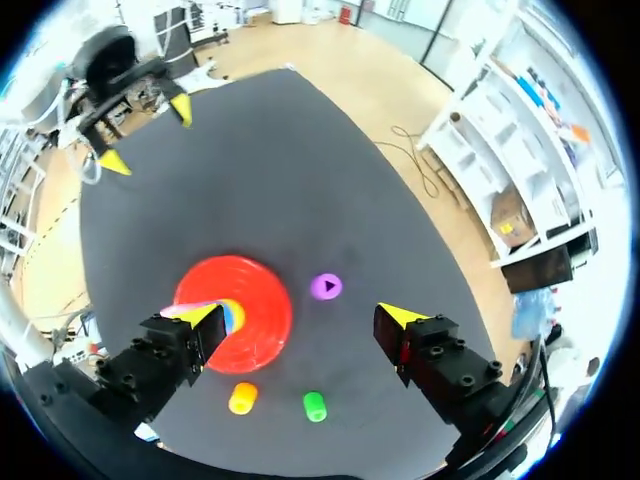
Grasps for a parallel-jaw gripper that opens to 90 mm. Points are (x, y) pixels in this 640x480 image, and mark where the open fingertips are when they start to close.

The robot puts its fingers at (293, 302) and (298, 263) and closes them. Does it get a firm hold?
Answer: No

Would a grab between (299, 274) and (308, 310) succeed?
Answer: No

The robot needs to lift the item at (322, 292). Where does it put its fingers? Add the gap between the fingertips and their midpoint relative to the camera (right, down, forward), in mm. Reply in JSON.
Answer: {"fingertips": [[318, 269], [329, 305]], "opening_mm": 52, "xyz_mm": [22, 73, 283]}

